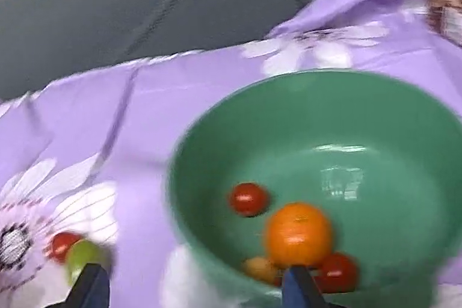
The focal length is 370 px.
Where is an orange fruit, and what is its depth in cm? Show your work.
Location: (299, 237)
Edges: (264, 237), (333, 232)
Size in the image = sqrt((333 - 264)**2 + (237 - 232)**2) = 69 px
Physical size ~ 4.5 cm
Depth = focal length * physical size / size in the image = 370 * 4.5 / 69 = 24.1 cm
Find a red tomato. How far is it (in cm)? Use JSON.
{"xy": [249, 199], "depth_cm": 27.9}
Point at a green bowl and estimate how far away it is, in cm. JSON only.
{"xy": [366, 147], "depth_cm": 28.9}
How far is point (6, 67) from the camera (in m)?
0.666
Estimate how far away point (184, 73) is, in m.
0.512
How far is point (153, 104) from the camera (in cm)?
46.3
